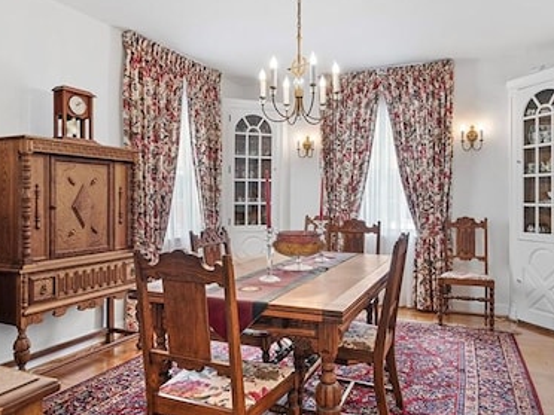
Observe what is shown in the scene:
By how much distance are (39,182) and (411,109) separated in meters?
3.73

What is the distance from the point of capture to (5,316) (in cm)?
299

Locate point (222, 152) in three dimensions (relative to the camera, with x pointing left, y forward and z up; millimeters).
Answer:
(656, 5536, 673)

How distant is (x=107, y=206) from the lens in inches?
143

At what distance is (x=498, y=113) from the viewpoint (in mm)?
4717

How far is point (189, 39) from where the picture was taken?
432cm

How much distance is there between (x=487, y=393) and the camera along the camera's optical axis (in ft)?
9.26

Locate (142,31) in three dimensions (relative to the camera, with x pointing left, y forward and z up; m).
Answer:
(1.22, 4.16, 1.60)

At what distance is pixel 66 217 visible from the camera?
3273mm

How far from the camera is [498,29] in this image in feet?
12.7

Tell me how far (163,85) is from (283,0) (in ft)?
5.53

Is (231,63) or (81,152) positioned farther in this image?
(231,63)

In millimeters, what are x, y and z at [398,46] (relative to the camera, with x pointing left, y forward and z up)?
(-1197, 4411, 1584)

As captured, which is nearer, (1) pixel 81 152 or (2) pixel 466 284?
(1) pixel 81 152

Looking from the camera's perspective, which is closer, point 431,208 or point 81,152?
point 81,152

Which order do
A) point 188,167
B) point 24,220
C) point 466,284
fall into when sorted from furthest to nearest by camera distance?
point 188,167
point 466,284
point 24,220

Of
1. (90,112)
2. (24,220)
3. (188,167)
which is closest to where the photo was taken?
(24,220)

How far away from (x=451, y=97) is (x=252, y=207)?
2615 millimetres

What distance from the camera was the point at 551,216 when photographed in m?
4.11

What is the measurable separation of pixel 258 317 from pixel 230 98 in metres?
4.19

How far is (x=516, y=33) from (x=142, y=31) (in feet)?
11.1

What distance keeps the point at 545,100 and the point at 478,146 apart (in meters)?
0.82

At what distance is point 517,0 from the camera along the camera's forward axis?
3.31 m
